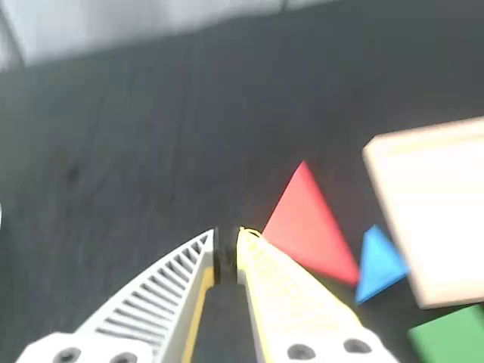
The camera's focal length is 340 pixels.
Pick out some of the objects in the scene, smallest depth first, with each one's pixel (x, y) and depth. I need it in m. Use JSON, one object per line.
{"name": "green block", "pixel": [457, 336], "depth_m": 0.183}
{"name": "blue triangle block", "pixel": [381, 266], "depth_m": 0.212}
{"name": "red triangle block", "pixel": [302, 225], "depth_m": 0.241}
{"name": "light wooden box", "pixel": [428, 182], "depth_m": 0.242}

